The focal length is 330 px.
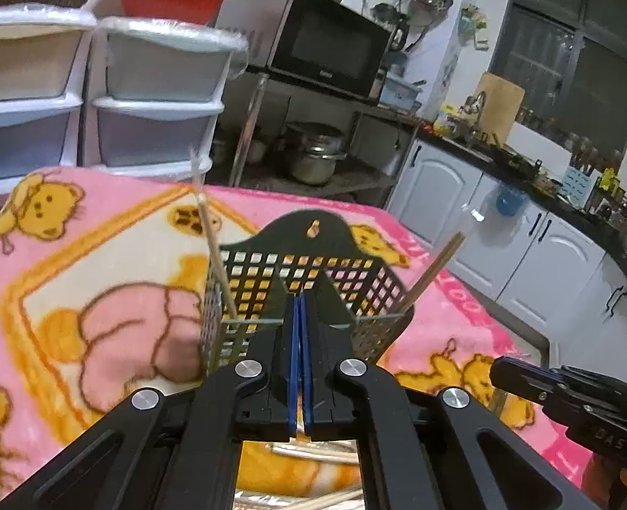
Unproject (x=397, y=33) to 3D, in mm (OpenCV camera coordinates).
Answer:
(362, -891, 1085)

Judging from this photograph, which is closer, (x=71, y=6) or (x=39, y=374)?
(x=39, y=374)

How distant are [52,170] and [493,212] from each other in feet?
5.814

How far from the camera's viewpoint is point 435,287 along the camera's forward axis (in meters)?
0.565

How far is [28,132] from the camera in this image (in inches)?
16.50

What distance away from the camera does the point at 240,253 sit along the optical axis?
290mm

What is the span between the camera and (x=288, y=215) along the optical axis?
267 mm

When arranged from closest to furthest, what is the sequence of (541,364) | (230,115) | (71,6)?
(71,6), (230,115), (541,364)

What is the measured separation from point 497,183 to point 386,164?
65.2 cm

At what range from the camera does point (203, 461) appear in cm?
5.1

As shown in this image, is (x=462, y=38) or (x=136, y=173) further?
(x=462, y=38)

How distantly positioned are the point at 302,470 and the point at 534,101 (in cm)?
244.2

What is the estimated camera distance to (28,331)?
22.6cm

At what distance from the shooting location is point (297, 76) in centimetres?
80.1

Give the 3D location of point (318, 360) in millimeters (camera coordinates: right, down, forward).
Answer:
(2, 29, 88)

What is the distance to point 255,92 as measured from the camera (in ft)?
2.397

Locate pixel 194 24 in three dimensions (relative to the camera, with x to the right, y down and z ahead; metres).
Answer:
(-0.246, -0.484, 0.531)

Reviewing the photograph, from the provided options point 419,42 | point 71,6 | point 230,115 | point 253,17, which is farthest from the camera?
point 419,42

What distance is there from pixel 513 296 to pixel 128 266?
1.796m

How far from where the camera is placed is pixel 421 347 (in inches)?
16.36

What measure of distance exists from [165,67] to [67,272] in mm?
483

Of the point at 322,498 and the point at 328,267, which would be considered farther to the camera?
the point at 328,267

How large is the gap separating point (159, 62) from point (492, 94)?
201.6cm
